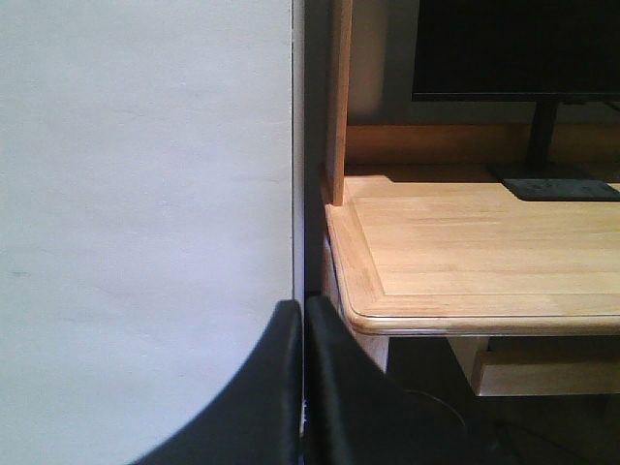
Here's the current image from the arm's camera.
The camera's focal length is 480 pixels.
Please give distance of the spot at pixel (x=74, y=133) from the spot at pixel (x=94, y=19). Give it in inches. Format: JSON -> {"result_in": 6.5}
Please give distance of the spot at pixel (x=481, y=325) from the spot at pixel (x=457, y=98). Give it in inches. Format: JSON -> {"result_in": 16.6}
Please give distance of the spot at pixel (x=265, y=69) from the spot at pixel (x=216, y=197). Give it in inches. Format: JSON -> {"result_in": 8.4}
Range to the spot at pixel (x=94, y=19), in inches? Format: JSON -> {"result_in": 25.7}
